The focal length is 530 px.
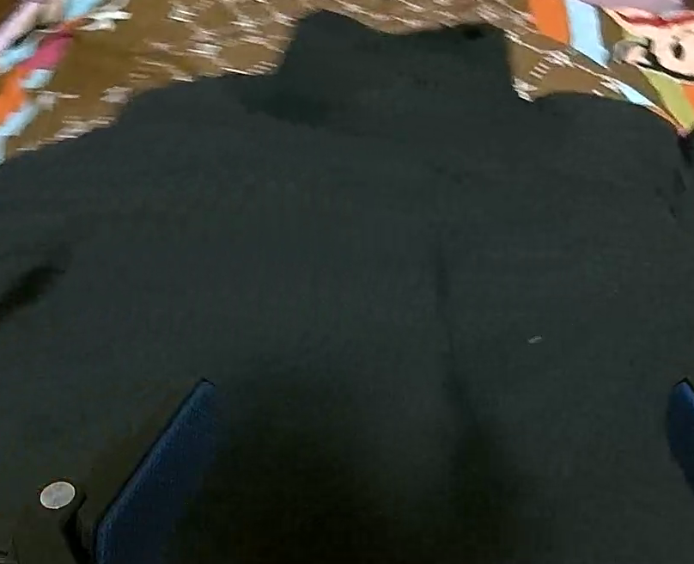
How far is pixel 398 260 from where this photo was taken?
1.106ft

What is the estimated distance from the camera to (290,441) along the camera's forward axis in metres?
0.243

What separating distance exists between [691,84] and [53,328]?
938mm

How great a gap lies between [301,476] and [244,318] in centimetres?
10.0

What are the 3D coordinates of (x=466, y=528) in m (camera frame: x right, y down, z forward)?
(0.048, 0.108, 0.206)

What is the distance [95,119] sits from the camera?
1.551 feet

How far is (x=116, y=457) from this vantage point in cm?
8.6

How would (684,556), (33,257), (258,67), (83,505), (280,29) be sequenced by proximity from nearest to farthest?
1. (83,505)
2. (684,556)
3. (33,257)
4. (258,67)
5. (280,29)

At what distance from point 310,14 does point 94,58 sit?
0.381 m

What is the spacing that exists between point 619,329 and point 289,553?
0.700 ft

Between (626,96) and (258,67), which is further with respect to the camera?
(258,67)

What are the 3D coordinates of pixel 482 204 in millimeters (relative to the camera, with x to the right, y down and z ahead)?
(98, -56, 371)

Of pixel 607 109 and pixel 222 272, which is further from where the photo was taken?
pixel 607 109

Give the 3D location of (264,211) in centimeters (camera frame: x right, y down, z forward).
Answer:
(-5.7, -4.8, 35.8)

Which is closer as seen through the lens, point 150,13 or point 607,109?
point 607,109

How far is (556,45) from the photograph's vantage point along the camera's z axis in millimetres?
531

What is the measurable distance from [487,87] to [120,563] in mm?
468

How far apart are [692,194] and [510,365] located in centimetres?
23.6

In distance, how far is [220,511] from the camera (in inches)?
8.47

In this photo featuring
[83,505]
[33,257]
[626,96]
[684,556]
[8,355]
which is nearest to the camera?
[83,505]

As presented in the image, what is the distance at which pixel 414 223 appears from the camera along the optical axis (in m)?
0.364

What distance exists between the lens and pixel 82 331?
0.275 metres

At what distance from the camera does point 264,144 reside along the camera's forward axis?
0.409 meters
